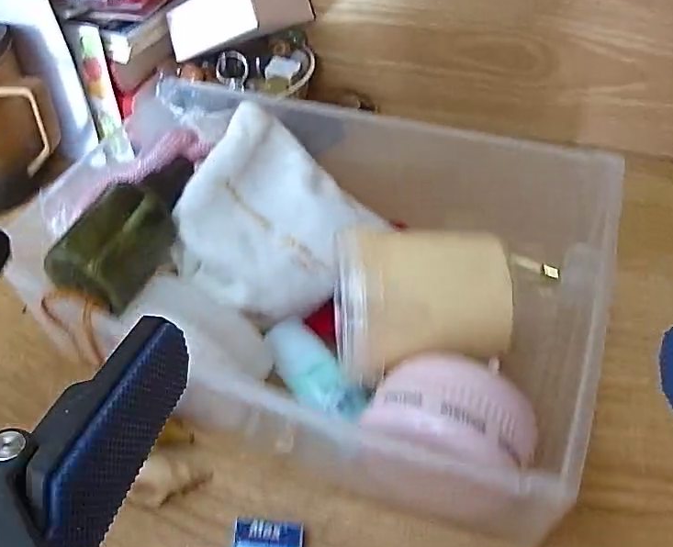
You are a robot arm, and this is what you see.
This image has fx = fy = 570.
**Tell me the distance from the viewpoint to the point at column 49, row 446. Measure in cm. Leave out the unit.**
7.5

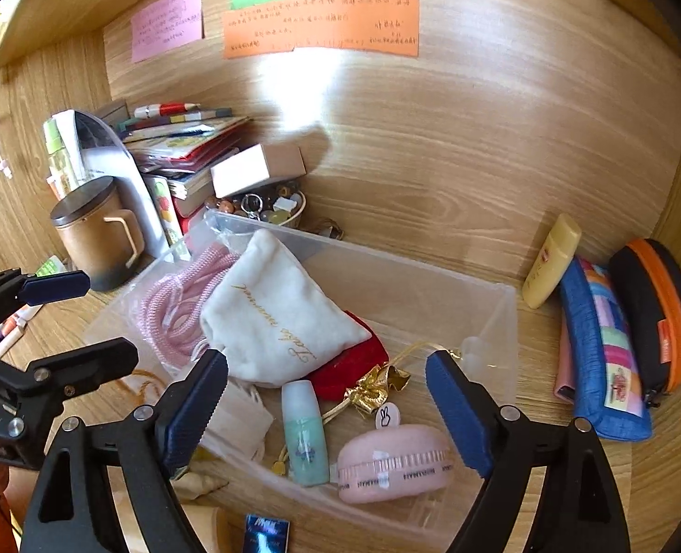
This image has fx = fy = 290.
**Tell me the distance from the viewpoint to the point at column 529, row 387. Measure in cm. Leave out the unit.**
19.7

